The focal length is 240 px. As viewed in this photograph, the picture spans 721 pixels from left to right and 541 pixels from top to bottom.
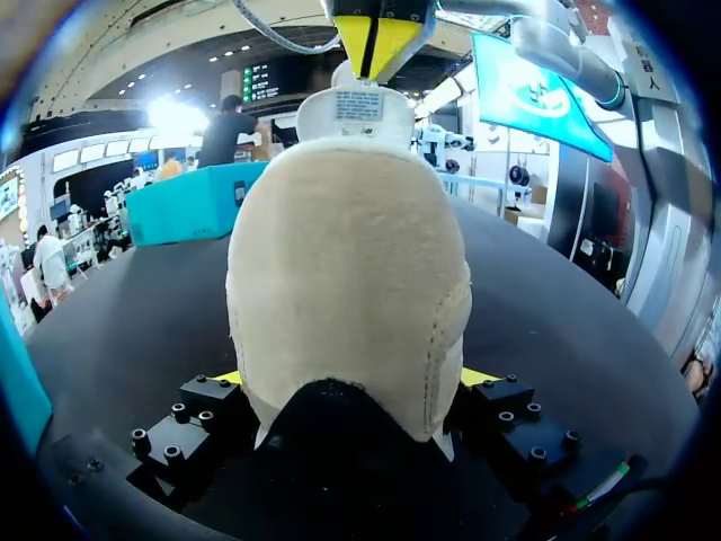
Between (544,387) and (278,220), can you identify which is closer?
(278,220)

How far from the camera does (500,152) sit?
122.47 inches

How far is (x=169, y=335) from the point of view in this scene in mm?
158

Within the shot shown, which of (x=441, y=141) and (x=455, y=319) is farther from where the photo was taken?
(x=441, y=141)

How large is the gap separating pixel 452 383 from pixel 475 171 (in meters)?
5.03

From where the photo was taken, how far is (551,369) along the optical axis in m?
0.12

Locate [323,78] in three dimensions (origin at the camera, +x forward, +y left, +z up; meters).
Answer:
(4.356, 0.844, 4.916)

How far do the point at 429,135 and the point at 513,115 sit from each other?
5.808 feet

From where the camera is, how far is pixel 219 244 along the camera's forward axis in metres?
0.37

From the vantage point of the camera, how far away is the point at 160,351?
14.0cm

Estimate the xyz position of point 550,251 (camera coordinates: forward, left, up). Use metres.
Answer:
(0.337, -0.360, 0.046)

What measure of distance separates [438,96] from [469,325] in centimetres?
608.3

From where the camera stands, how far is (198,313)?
19.0 cm

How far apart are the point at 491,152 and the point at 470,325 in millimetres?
4534

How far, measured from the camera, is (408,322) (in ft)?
0.18

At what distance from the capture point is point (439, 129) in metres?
2.42

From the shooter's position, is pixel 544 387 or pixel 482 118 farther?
pixel 482 118

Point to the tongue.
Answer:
(361,107)
